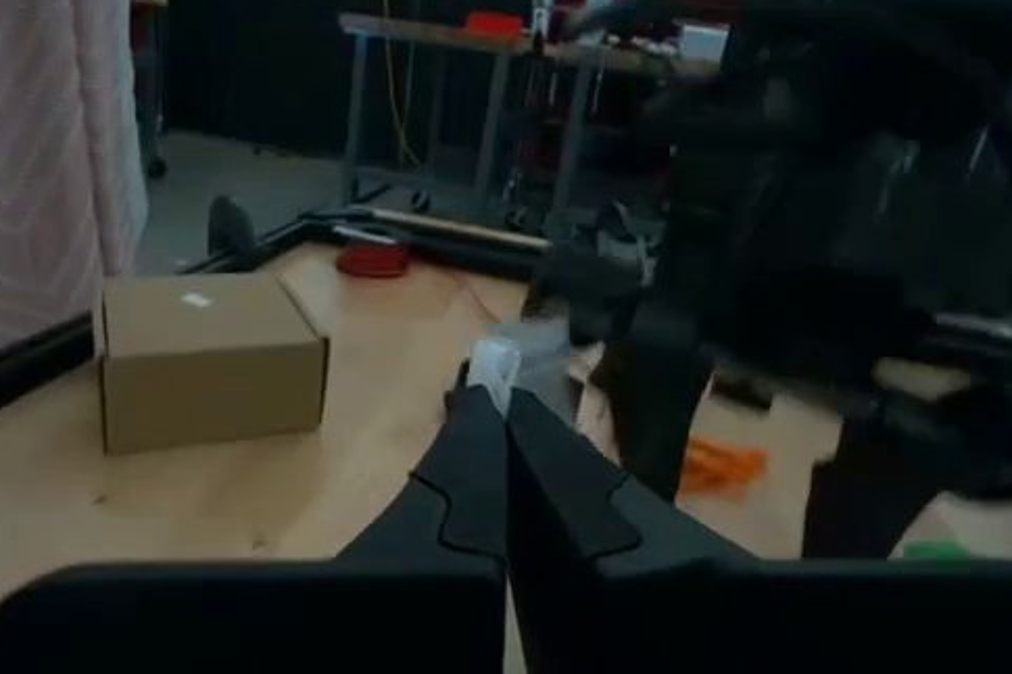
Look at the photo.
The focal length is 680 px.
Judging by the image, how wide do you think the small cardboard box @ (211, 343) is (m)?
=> 0.100
